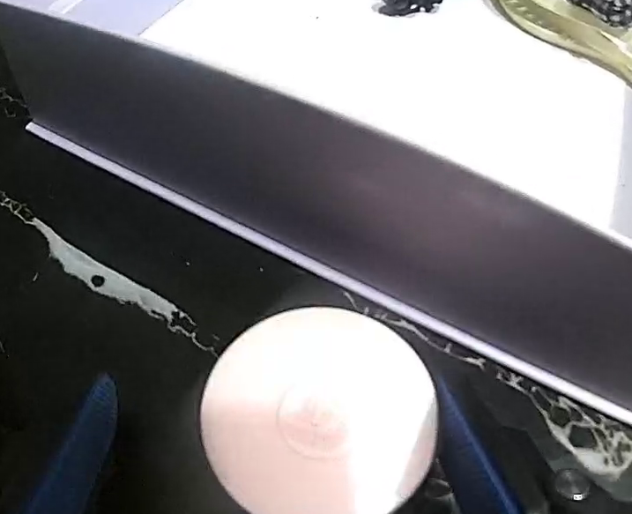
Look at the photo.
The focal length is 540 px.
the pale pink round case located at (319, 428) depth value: 10.6 cm.
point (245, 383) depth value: 11.0 cm.
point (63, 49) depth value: 12.7 cm.
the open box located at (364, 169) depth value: 11.0 cm.
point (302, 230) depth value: 14.1 cm.
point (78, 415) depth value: 9.3 cm.
